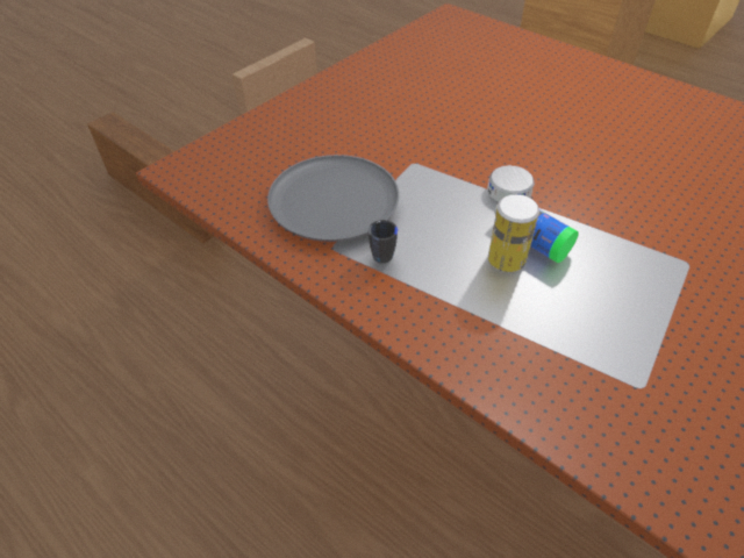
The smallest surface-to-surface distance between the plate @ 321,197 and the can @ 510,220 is 18.7 centimetres.
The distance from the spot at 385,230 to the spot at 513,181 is 28.3 centimetres.
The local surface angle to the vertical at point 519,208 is 90 deg.
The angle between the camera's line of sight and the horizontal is 48 deg.
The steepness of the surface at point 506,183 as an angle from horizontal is 1 deg.
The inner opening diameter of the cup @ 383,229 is 4.2 centimetres.
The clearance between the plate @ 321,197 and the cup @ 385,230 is 2.5 centimetres.
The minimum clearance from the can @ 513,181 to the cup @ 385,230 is 23.7 centimetres.
